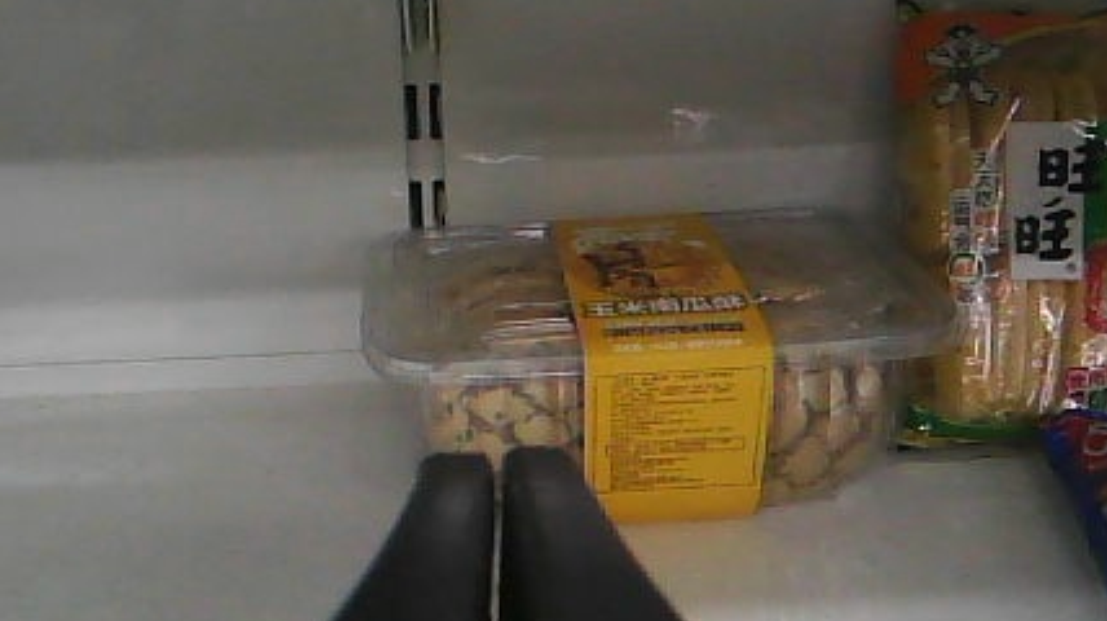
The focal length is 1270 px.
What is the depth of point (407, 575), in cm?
9.1
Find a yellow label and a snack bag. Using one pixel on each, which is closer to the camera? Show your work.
Yellow label: pixel (676, 337), depth ≈ 49.1 cm
Snack bag: pixel (1025, 109), depth ≈ 56.8 cm
Depths: 49.1 < 56.8
Closer: yellow label
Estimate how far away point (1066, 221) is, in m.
0.566
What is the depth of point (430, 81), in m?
0.616
